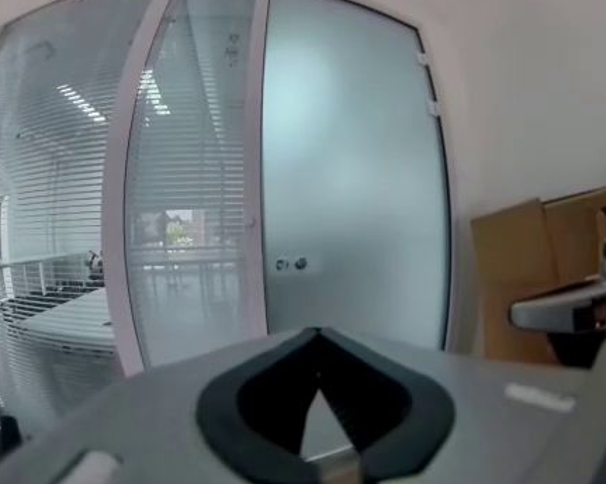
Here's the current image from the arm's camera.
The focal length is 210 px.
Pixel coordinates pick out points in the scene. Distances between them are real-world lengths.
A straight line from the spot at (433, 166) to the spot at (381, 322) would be 70 centimetres long.
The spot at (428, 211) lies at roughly 81 centimetres from the camera.
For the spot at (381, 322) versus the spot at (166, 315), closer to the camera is the spot at (166, 315).
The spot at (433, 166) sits 81 centimetres from the camera.
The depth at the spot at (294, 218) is 66 centimetres.
